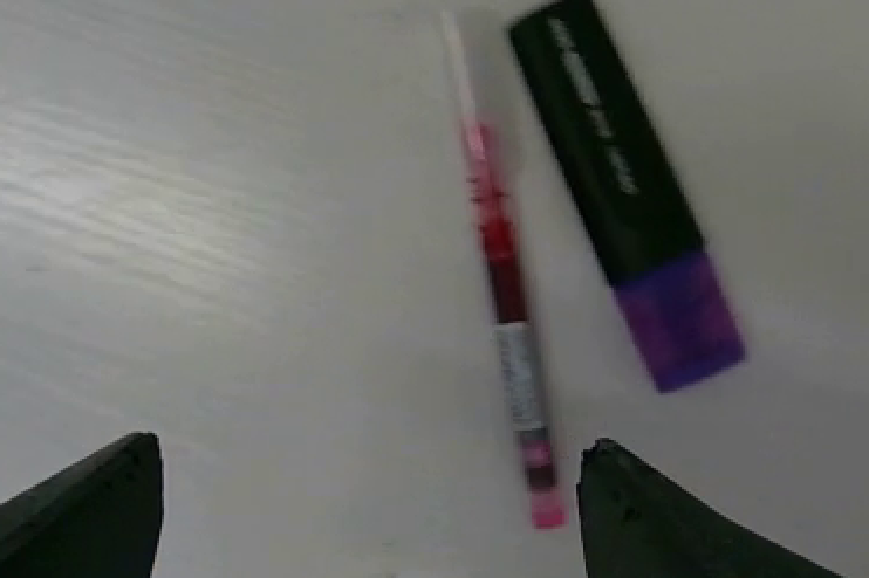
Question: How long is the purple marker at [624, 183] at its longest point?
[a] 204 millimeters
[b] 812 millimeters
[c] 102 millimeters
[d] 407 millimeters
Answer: c

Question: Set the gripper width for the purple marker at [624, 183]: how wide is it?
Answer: 25 millimeters

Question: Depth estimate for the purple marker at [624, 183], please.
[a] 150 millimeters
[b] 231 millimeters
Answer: b

